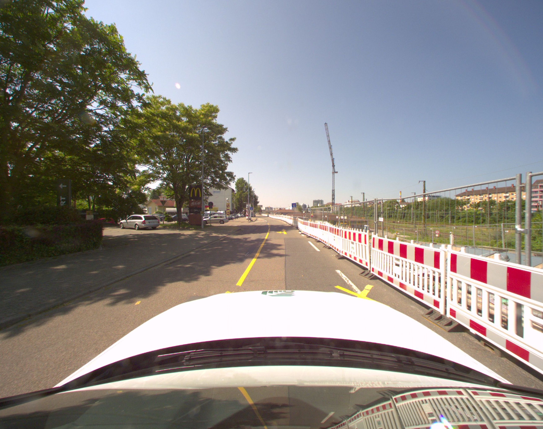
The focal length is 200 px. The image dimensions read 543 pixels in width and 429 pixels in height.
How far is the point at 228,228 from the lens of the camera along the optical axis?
2097cm

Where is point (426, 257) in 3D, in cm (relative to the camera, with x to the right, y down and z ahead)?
(242, 70, 325)

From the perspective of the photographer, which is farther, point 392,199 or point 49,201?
point 49,201

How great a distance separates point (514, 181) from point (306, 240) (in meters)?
9.76

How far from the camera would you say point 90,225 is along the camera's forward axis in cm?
787

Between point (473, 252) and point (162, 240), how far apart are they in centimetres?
2197

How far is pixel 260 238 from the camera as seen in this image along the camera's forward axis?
45.3 feet

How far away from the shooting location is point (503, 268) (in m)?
11.5

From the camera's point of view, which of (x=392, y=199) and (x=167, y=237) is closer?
(x=392, y=199)

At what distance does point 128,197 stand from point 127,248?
2222 centimetres

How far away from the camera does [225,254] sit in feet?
26.3

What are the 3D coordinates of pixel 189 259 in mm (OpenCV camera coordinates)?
(-3122, 1668, 7414)

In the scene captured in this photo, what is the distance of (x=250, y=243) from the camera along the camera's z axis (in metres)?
11.1

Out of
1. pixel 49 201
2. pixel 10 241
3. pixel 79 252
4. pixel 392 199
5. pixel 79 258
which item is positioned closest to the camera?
pixel 392 199

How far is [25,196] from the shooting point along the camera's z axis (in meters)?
8.94

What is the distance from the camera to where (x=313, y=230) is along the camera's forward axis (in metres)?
12.5

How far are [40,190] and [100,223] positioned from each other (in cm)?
467

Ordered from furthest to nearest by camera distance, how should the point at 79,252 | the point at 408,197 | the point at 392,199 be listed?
the point at 79,252
the point at 392,199
the point at 408,197

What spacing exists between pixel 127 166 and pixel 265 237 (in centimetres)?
882

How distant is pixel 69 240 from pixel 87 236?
649 mm

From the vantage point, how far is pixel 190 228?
63.5 feet

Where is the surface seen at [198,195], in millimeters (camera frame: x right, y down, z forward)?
(-8158, -1907, 21663)

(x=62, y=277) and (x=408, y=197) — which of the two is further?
(x=62, y=277)
